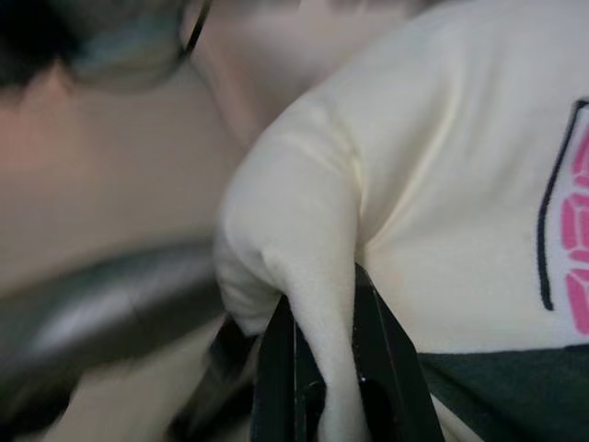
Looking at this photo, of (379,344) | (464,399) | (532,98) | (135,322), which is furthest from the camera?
(135,322)

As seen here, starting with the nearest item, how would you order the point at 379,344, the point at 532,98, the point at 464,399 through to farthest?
the point at 379,344, the point at 464,399, the point at 532,98

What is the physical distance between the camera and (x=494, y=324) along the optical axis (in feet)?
0.33

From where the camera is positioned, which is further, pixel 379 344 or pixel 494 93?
pixel 494 93

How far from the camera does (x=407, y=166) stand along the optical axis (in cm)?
11.2

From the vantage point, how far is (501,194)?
0.12 m

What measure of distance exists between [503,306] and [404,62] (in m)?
0.08

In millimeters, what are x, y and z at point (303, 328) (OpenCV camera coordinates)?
(1, 21, 67)

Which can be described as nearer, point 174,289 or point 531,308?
point 531,308

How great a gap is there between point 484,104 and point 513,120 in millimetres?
11

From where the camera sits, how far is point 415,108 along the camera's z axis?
11.4 cm

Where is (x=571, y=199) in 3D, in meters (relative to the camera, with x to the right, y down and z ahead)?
(0.086, -0.005, 0.116)

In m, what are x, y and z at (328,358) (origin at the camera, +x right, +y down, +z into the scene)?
(0.006, 0.025, 0.065)

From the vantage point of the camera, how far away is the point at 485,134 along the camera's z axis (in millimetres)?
119

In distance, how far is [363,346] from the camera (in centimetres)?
6.8

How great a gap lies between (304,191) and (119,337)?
0.882ft

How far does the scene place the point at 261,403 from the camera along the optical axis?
0.06 metres

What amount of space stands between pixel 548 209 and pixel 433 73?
5.5cm

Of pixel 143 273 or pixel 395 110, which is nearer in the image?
pixel 395 110

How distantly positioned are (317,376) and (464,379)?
5.3cm

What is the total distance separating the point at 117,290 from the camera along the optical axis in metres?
0.29

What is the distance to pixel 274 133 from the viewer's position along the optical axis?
0.355ft
